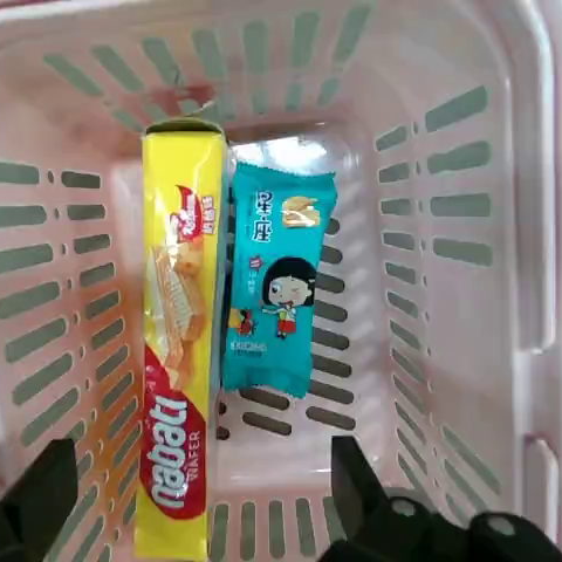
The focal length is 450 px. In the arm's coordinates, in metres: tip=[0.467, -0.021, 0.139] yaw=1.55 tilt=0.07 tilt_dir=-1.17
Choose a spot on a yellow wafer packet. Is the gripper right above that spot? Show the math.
Yellow wafer packet: pixel (175, 386)
Going straight down, the gripper lands at: (223, 375)
Error right in the image: about -0.017 m
Error up in the image: about 0.006 m (measured parallel to the ground, though from here the point appears below the landing spot)
Image right, in the arm's axes = (cos(yaw), sin(yaw)) = (cos(1.55), sin(1.55)) = (0.021, 1.000)
Image up, in the arm's axes = (-sin(yaw), cos(yaw)) = (-1.000, 0.021)
Move = error right * image right + error up * image up = -0.017 * (0.021, 1.000) + 0.006 * (-1.000, 0.021) = (-0.006, -0.017) m
Goal = tip + move = (0.467, -0.021) + (-0.006, -0.017) = (0.461, -0.038) m
Distance to move = sqrt((-0.006)^2 + (-0.017)^2) = 0.018 m
Lined up (within 0.02 m)? 0.018 < 0.02, so yes
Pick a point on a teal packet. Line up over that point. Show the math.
Teal packet: pixel (272, 300)
Going straight down, the gripper lands at: (223, 375)
Error right in the image: about 0.024 m
Error up in the image: about 0.032 m
Image right, in the arm's axes = (cos(yaw), sin(yaw)) = (cos(1.55), sin(1.55)) = (0.021, 1.000)
Image up, in the arm's axes = (-sin(yaw), cos(yaw)) = (-1.000, 0.021)
Move = error right * image right + error up * image up = 0.024 * (0.021, 1.000) + 0.032 * (-1.000, 0.021) = (-0.031, 0.025) m
Goal = tip + move = (0.467, -0.021) + (-0.031, 0.025) = (0.436, 0.004) m
Distance to move = sqrt((-0.031)^2 + 0.025^2) = 0.040 m
Lined up before moving (within 0.02 m)? 0.040 >= 0.02, so no
